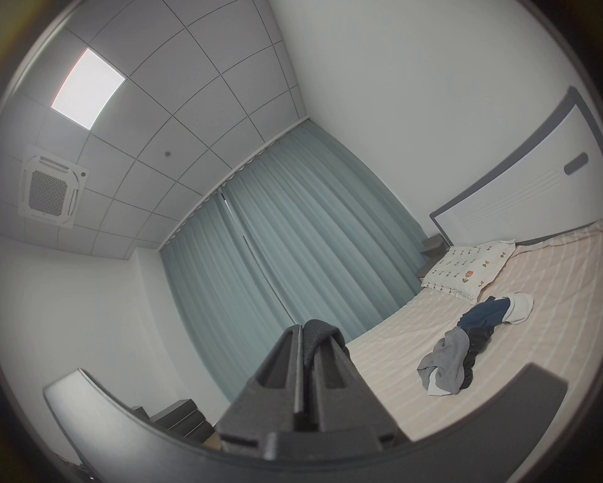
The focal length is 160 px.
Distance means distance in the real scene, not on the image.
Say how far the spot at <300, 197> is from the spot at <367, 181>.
0.79 m
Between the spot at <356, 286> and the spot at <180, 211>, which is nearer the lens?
the spot at <356, 286>
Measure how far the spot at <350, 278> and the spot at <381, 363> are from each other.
0.93 m
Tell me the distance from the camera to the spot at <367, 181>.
1.70 m
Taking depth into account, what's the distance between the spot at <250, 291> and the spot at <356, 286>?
1.18 m
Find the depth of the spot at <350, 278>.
1.58 m
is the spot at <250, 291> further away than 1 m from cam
yes
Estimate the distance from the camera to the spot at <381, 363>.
0.70 m
